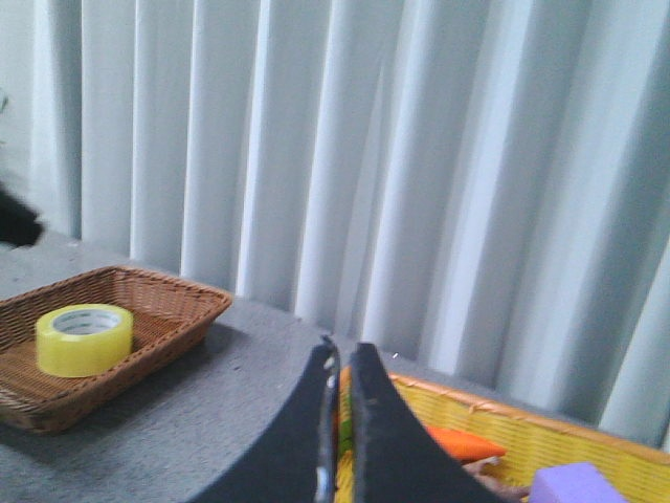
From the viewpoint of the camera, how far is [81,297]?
30.31 inches

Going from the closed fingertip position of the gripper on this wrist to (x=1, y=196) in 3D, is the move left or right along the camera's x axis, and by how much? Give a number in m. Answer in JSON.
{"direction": "left", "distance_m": 0.281}

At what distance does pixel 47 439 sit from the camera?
53.7cm

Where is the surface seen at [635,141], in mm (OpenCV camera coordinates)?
(363, -120, 633)

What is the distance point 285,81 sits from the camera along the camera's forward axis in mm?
829

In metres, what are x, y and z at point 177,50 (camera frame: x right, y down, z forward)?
(-0.291, -0.340, 0.927)

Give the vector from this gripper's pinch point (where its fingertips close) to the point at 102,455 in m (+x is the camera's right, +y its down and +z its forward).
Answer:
(-0.242, 0.186, 0.409)

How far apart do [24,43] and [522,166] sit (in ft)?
3.361

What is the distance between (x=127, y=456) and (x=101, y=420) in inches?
2.78

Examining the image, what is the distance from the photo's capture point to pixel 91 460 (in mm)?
518

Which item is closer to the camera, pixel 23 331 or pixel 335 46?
pixel 23 331

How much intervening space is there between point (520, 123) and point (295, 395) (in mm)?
670

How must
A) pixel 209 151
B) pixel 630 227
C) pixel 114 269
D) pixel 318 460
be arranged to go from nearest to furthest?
1. pixel 318 460
2. pixel 630 227
3. pixel 114 269
4. pixel 209 151

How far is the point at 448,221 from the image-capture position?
787mm

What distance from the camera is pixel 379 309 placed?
0.825 metres

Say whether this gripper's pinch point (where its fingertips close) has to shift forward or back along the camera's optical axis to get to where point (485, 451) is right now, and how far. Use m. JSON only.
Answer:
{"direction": "forward", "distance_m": 0.432}

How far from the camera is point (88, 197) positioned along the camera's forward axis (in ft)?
3.517

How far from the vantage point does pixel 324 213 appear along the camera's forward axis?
844 mm

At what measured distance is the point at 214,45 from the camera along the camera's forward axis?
2.825ft

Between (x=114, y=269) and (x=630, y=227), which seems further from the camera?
(x=114, y=269)

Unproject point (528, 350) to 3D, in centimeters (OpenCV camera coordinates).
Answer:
(28.4, 16.5, 77.4)

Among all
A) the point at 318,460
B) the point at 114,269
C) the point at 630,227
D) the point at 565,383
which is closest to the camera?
the point at 318,460

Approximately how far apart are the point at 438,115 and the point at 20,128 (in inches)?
37.02

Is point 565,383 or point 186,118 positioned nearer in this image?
point 565,383

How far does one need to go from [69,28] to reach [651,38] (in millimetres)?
1007

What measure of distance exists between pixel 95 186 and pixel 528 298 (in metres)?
0.861

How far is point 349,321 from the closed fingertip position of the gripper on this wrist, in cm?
77.5
